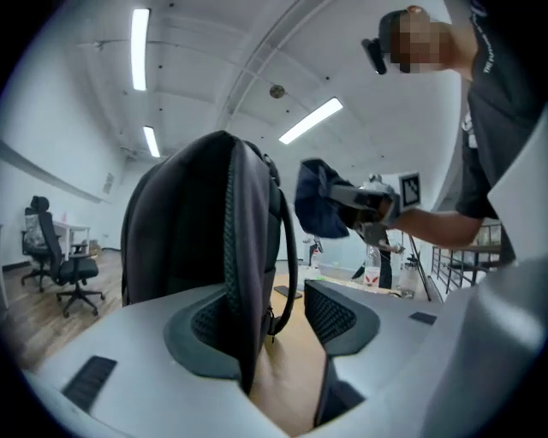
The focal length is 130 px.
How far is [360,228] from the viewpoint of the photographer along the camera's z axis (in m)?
0.22

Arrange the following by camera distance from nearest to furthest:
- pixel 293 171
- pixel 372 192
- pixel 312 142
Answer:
pixel 372 192 → pixel 312 142 → pixel 293 171

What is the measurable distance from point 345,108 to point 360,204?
3.10m

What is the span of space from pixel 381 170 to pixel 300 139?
3241 millimetres

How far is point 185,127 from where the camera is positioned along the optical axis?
242.8 cm

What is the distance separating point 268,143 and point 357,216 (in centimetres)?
374.4

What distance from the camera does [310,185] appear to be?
0.20 metres

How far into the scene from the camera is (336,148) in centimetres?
320.8

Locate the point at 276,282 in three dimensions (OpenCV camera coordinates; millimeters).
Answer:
(11, 431, 816)

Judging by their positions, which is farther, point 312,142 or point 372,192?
point 312,142

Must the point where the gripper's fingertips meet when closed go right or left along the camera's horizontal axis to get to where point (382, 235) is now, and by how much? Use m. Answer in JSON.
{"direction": "right", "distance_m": 0.194}

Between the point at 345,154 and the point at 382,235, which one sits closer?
the point at 382,235

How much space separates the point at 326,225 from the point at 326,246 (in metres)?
6.01

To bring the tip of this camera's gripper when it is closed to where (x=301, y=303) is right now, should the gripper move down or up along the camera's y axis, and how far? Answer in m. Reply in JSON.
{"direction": "down", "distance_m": 0.342}

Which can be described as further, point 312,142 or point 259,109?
point 312,142

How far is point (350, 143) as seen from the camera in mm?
2909

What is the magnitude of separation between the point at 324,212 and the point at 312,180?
57mm

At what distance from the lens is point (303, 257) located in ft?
20.72

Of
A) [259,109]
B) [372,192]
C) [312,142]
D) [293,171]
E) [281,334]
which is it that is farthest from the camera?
[293,171]

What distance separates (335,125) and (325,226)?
3367 mm

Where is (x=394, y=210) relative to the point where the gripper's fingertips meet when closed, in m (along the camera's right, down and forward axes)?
(0.193, -0.066, 0.061)

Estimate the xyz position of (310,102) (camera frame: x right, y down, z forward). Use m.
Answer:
(0.680, -2.210, 1.915)

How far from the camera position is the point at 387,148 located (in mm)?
2698

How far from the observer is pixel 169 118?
79.86 inches

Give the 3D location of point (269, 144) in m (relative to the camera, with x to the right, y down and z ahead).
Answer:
(-0.144, -2.097, 3.341)

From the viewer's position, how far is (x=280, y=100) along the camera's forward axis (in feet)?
6.57

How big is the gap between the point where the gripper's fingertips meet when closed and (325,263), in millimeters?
6161
